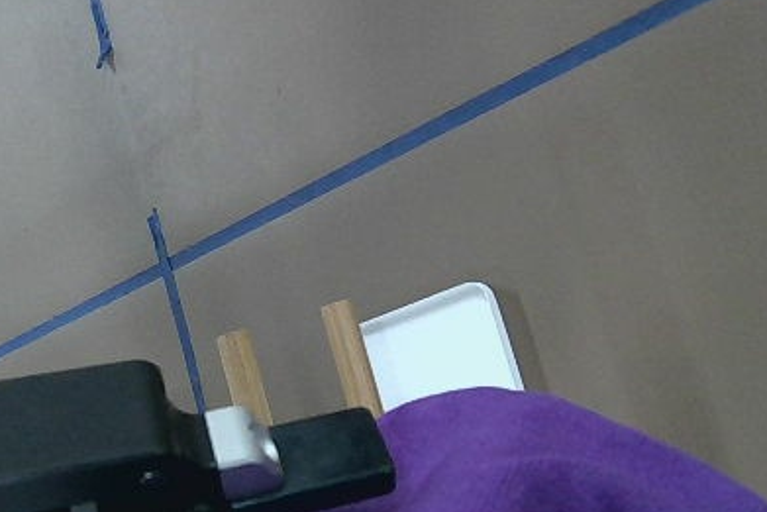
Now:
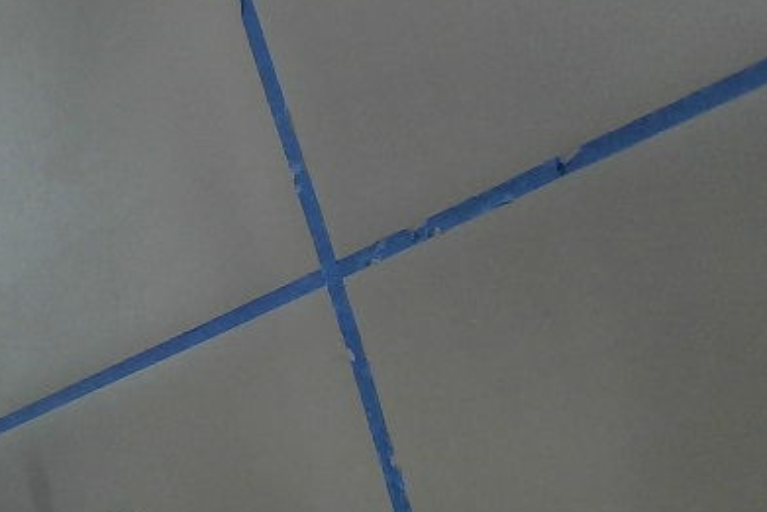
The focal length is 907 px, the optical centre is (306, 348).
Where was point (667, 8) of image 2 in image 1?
out of view
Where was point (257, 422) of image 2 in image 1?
[656, 155]
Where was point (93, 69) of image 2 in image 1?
out of view
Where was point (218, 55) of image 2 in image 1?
out of view
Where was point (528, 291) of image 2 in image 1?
out of view
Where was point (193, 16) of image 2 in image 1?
out of view
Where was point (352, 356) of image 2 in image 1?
out of view
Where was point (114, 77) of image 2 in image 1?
out of view
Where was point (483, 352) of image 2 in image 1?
out of view
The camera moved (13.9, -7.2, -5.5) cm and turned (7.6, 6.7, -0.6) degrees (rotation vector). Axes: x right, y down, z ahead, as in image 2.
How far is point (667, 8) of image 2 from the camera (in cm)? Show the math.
Same point in image 1: out of view, so can't triangulate
Depth ≈ 39.0 cm
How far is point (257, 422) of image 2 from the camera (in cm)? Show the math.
Same point in image 1: (656, 155)
Lens distortion: small
With the camera's turn undone = (656, 155) rotated by (-7.6, -6.7, 0.6) degrees = (535, 286)
Parallax in x = 535 - 257 = 278 px
Pixels from centre = 535 - 306 = 229 px
Depth = (focal length * move right - pixels from centre * move ahead) / parallax = (907 * 13.9 - 229 * (-5.5)) / 278 = (12607.3 - (-1259.5)) / 278 = 13866.8 / 278 = 49.9 cm
